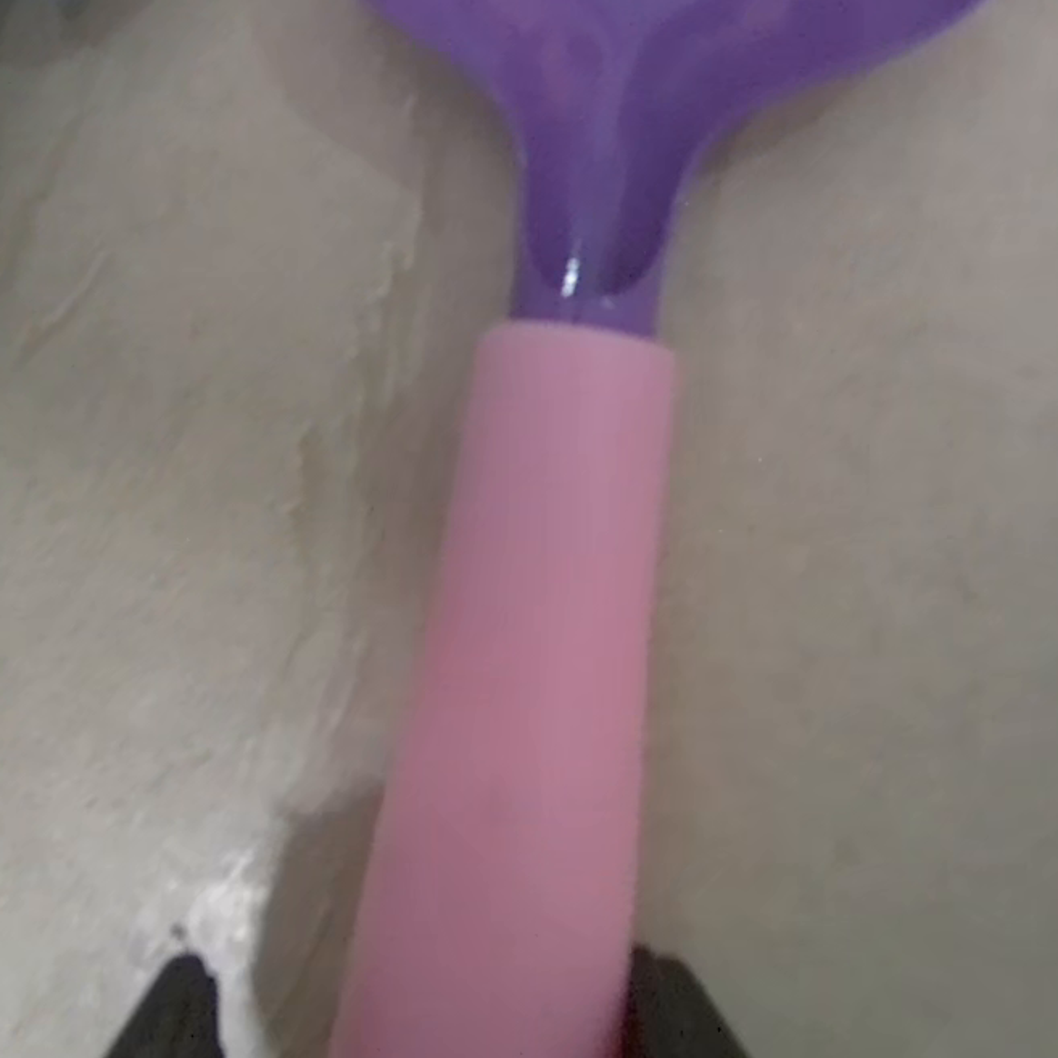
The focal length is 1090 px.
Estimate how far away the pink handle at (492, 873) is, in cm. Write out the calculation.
Real span ≈ 2.1 cm
Opposite edges: (370, 856), (633, 893)
Apparent span = √((633 − 370)² + (893 − 856)²) = 266 px
Distance = focal length × real span / apparent span = 1090 × 2.1 / 266 = 8.6 cm
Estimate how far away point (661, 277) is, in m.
0.10
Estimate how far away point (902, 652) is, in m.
0.10
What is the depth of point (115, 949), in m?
0.11
